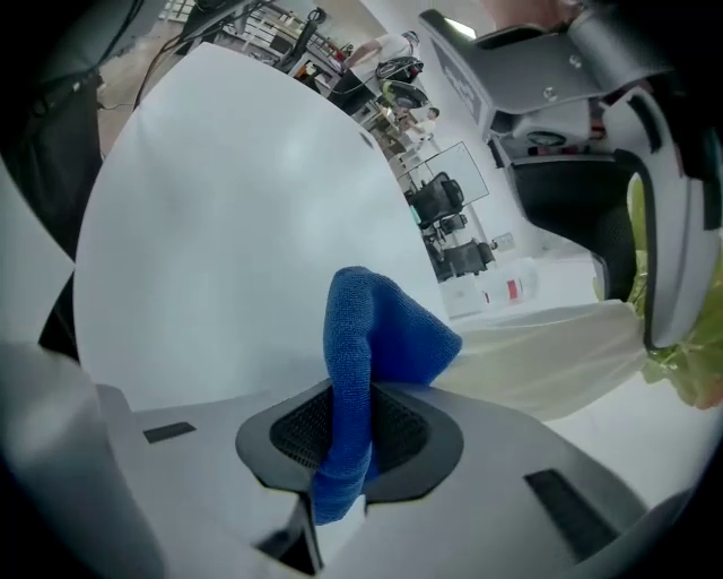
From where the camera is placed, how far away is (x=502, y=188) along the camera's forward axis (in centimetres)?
281.2

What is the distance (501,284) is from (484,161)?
12.892 feet

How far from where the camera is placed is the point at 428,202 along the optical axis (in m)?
1.70

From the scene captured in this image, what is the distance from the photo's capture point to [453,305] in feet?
3.75

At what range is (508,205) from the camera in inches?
111.18

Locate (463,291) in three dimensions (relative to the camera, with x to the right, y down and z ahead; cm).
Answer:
(73.3, 2.3, 111.1)

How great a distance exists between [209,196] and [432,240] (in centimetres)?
208.1

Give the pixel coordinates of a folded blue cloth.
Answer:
(368, 340)

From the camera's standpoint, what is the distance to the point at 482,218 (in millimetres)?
3221

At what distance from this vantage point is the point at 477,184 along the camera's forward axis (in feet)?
8.52

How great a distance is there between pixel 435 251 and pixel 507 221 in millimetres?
2750

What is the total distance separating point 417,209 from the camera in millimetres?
1792

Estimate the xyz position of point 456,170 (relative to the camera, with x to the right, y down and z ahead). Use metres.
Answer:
(1.856, -2.261, 2.662)

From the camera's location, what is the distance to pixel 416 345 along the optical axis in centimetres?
9.6
